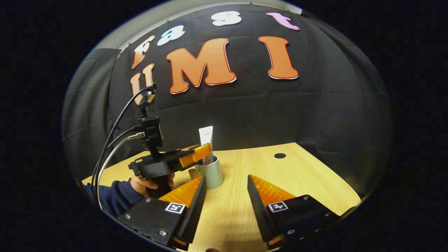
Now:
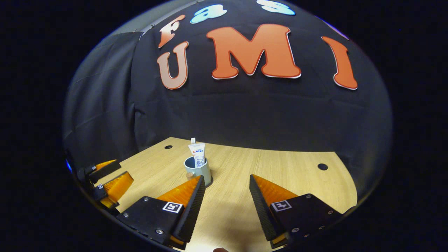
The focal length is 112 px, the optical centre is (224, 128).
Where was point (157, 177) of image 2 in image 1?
hidden
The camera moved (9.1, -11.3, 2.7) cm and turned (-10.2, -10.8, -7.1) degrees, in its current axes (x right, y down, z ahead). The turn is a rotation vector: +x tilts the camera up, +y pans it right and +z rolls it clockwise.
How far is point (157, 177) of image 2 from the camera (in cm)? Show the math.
Match in image 1: hidden, so can't triangulate
Estimated depth ≈ 37.7 cm
